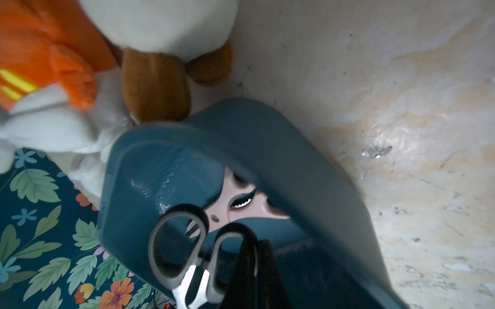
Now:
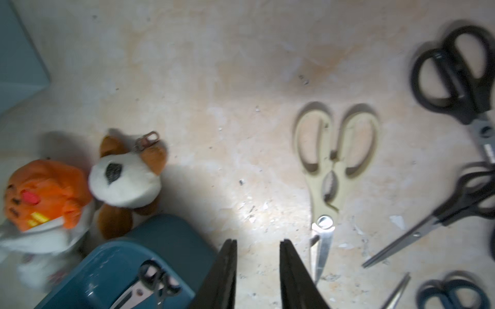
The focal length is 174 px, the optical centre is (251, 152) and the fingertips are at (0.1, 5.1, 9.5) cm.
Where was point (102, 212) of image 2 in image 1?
[129, 73]
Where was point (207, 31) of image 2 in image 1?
out of view
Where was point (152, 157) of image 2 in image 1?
out of view
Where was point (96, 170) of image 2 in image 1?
out of view
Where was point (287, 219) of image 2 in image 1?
out of view
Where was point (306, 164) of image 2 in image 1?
out of view
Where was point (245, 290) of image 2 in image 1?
[397, 230]
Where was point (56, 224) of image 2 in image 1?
[56, 99]
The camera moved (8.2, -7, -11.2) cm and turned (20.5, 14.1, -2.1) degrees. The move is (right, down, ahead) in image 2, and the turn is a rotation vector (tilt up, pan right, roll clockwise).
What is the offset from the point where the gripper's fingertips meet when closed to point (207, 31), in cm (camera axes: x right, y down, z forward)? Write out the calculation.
Match in image 1: out of view, so can't triangulate
Estimated depth ≈ 17.3 cm
Right of the camera ≈ -4.4 cm
Down from the camera ≈ -11.2 cm
Offset = (right, down, depth) - fingertips = (-4.4, -11.2, 17.3) - (0.1, 5.1, 9.5) = (-4.5, -16.3, 7.8) cm
Between the fingers? no
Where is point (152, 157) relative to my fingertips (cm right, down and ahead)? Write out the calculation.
Match in image 1: out of view, so can't triangulate
Estimated depth ≈ 19.1 cm
Right of the camera = (x - centre x) × depth / focal length = (152 - 251) × 19.1 / 174 = -10.9 cm
Down from the camera = (y - centre y) × depth / focal length = (157 - 152) × 19.1 / 174 = 0.5 cm
Offset = (right, down, depth) - fingertips = (-10.9, 0.5, 19.1) - (0.1, 5.1, 9.5) = (-11.0, -4.6, 9.6) cm
Between the fingers? no
